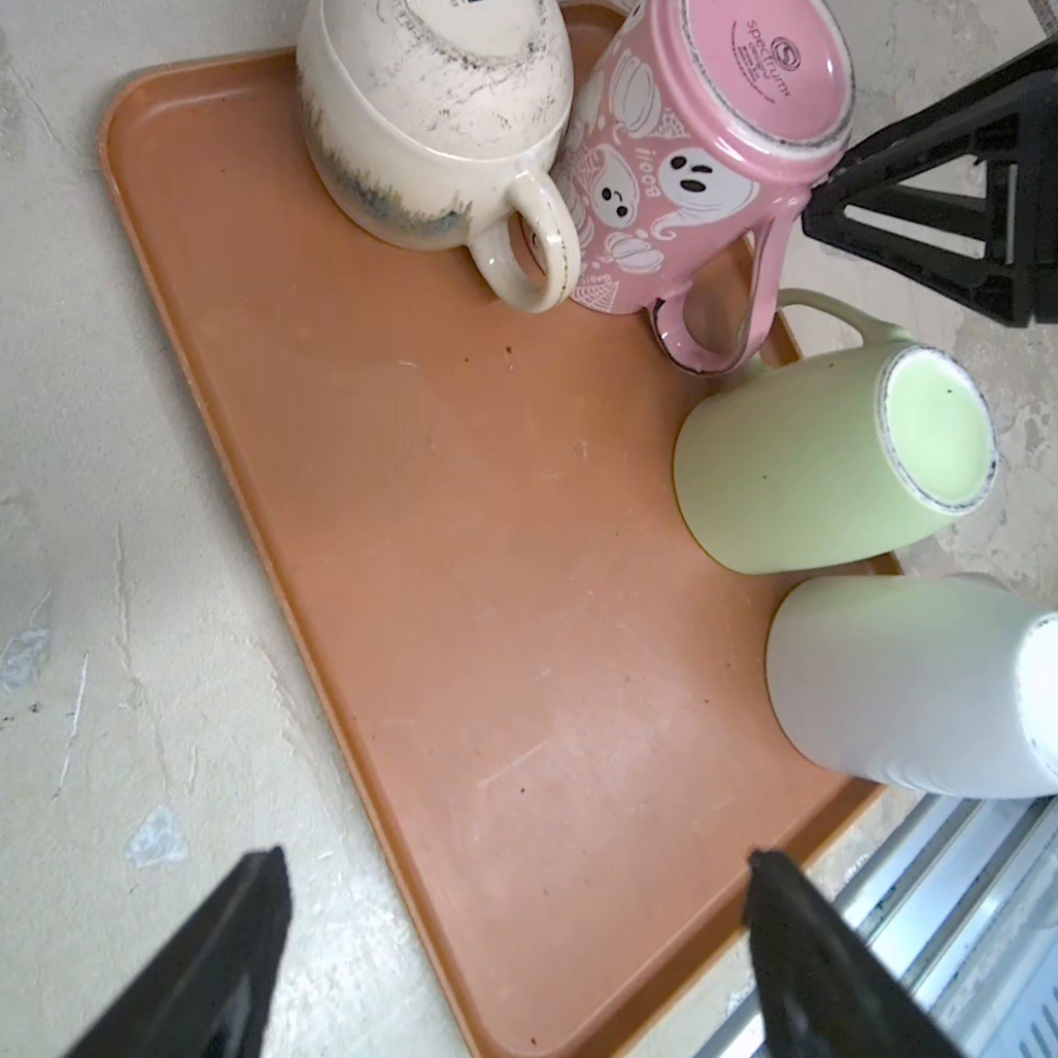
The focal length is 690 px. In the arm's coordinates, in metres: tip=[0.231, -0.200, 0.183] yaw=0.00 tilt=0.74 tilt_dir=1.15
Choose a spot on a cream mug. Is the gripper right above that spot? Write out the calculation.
Cream mug: pixel (435, 77)
Where the gripper would land: (346, 675)
Offset right in the image ≈ 0.010 m
Offset up in the image ≈ 0.177 m
Image right, in the arm's axes = (cos(yaw), sin(yaw)) = (cos(0.00), sin(0.00)) = (1.000, 0.000)
Image up, in the arm's axes = (-sin(yaw), cos(yaw)) = (0.000, 1.000)
Move = offset right × image right + offset up × image up = 0.010 × (1.000, 0.000) + 0.177 × (0.000, 1.000) = (0.010, 0.177) m
New position = tip + move = (0.231, -0.200) + (0.010, 0.177) = (0.241, -0.023) m
Length of the move = √(0.010² + 0.177²) = 0.177 m
Lined up (within 0.02 m)? 0.177 ≥ 0.02, so no
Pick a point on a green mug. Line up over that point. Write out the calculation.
Green mug: pixel (831, 464)
Where the gripper would land: (346, 675)
Offset right in the image ≈ 0.156 m
Offset up in the image ≈ 0.068 m
Image right, in the arm's axes = (cos(yaw), sin(yaw)) = (cos(0.00), sin(0.00)) = (1.000, 0.000)
Image up, in the arm's axes = (-sin(yaw), cos(yaw)) = (0.000, 1.000)
Move = offset right × image right + offset up × image up = 0.156 × (1.000, 0.000) + 0.068 × (0.000, 1.000) = (0.156, 0.068) m
New position = tip + move = (0.231, -0.200) + (0.156, 0.068) = (0.387, -0.132) m
Length of the move = √(0.156² + 0.068²) = 0.170 m
Lined up before moving (within 0.02 m)? 0.170 ≥ 0.02, so no
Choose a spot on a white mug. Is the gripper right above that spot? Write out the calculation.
White mug: pixel (940, 688)
Where the gripper would land: (346, 675)
Offset right in the image ≈ 0.198 m
Offset up in the image ≈ -0.006 m
Image right, in the arm's axes = (cos(yaw), sin(yaw)) = (cos(0.00), sin(0.00)) = (1.000, 0.000)
Image up, in the arm's axes = (-sin(yaw), cos(yaw)) = (0.000, 1.000)
Move = offset right × image right + offset up × image up = 0.198 × (1.000, 0.000) + (-0.006) × (0.000, 1.000) = (0.198, -0.006) m
New position = tip + move = (0.231, -0.200) + (0.198, -0.006) = (0.429, -0.206) m
Length of the move = √(0.198² + (-0.006)²) = 0.198 m
Lined up (within 0.02 m)? 0.198 ≥ 0.02, so no
